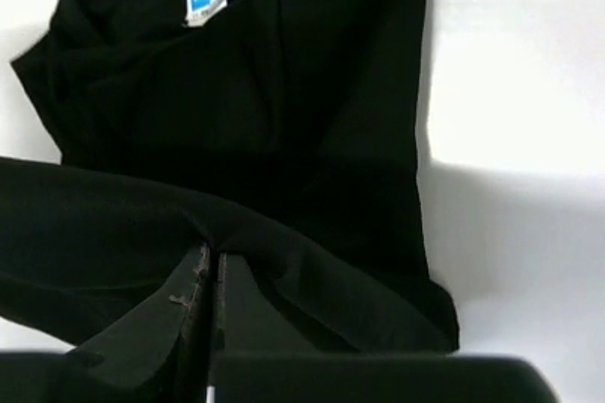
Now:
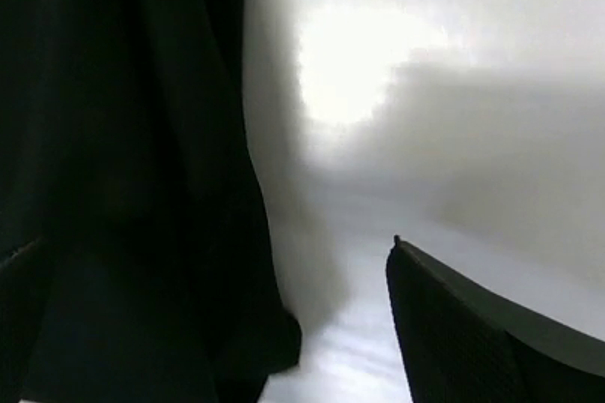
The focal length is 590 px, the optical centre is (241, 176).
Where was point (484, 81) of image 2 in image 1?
out of view
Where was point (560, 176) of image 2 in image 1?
out of view
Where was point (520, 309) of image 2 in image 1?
on the gripper
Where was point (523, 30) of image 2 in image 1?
out of view
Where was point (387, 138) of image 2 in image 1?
out of view
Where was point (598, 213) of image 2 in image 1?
out of view
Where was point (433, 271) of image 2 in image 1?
on the gripper
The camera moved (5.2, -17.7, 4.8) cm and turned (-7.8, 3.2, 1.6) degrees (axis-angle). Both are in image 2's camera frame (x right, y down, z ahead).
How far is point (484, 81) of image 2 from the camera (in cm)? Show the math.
Same point in image 1: out of view, so can't triangulate
Depth by eye: about 14.4 cm
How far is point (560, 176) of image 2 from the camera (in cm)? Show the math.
Same point in image 1: out of view, so can't triangulate
Depth by eye: about 14.0 cm
